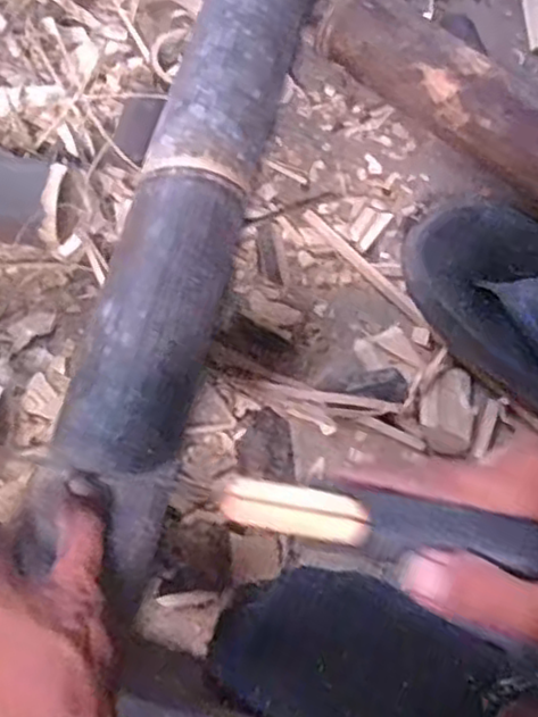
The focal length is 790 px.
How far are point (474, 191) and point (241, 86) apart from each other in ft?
0.70

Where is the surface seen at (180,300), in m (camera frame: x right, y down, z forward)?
(-0.056, -0.038, 0.499)

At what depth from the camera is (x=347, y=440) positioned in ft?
1.88

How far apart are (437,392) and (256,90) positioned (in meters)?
0.25

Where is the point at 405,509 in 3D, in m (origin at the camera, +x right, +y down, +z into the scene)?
(0.057, 0.062, 0.342)

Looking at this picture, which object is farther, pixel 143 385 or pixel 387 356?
pixel 387 356

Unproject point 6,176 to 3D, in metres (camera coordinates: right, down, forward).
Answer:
(-0.188, -0.130, 0.553)

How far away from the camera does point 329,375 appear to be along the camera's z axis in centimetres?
58.0

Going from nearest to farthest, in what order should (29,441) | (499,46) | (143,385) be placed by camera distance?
(143,385)
(29,441)
(499,46)

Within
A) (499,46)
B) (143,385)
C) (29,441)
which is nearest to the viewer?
(143,385)

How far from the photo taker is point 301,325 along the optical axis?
0.60 meters

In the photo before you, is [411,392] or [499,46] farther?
[499,46]

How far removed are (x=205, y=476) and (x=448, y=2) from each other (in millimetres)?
467

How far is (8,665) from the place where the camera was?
39.8 centimetres

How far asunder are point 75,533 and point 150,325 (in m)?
0.13

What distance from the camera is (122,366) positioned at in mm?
476

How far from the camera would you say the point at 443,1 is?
685mm

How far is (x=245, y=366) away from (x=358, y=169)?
0.628 feet

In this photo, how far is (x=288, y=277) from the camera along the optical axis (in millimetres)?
607

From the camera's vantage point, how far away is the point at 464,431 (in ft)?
1.87

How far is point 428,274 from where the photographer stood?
571mm

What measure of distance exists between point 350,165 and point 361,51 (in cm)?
9.1
